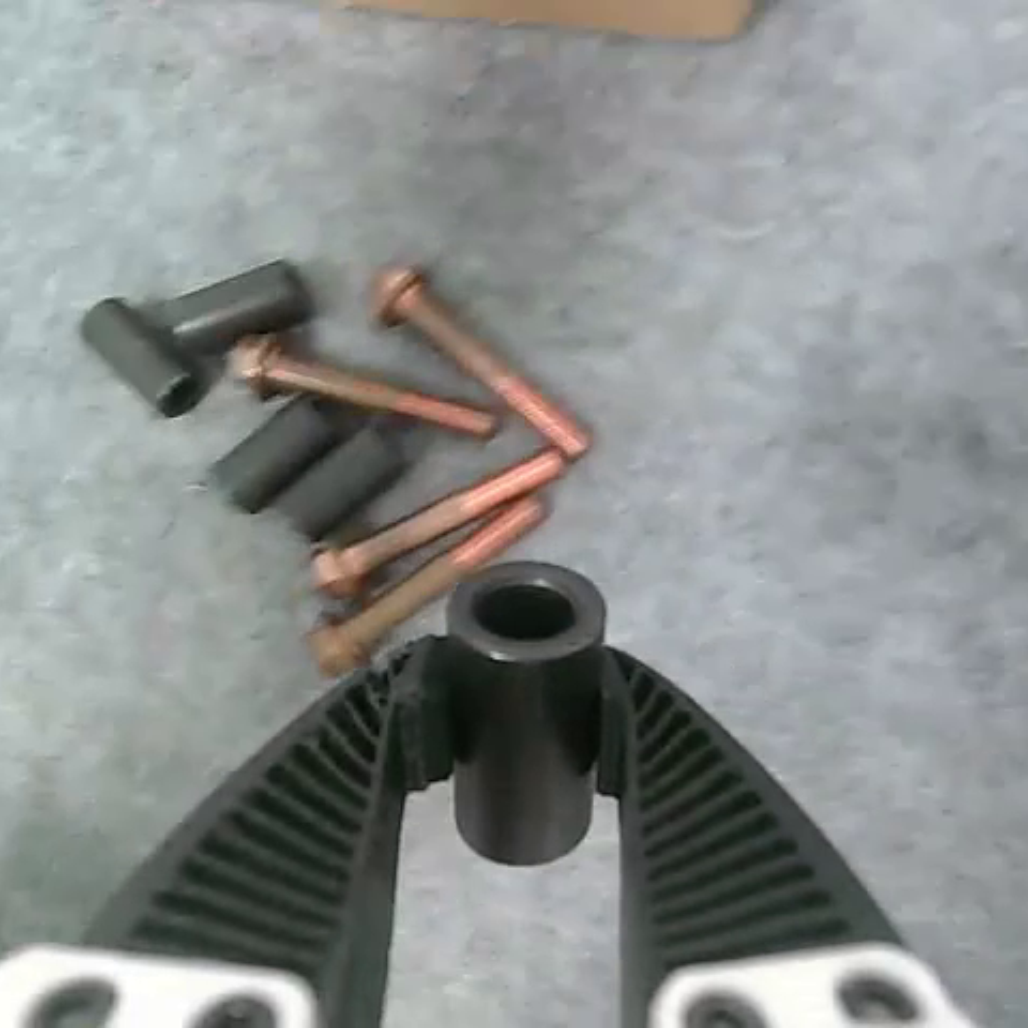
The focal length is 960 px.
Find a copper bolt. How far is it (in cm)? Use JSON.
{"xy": [341, 647], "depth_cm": 25.9}
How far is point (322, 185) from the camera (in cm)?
28.7
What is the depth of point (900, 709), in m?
0.261
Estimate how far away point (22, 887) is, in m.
0.279
